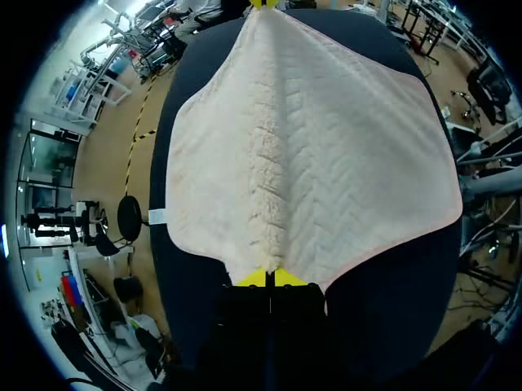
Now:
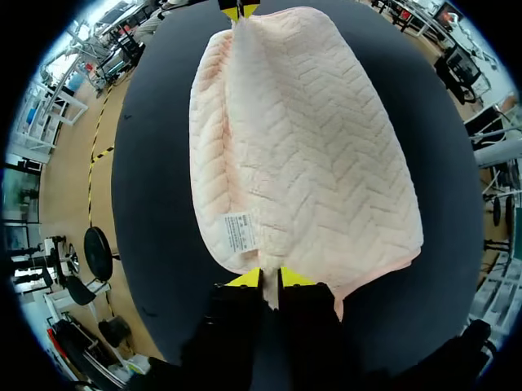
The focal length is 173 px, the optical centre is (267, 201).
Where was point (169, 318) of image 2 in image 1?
[166, 245]
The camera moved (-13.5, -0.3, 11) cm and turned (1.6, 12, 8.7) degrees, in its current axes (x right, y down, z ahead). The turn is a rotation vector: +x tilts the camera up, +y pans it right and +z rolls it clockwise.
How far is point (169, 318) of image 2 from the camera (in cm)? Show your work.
Match in image 1: (166, 245)
Lens distortion: too large to triangulate
Estimated depth: about 14.2 cm
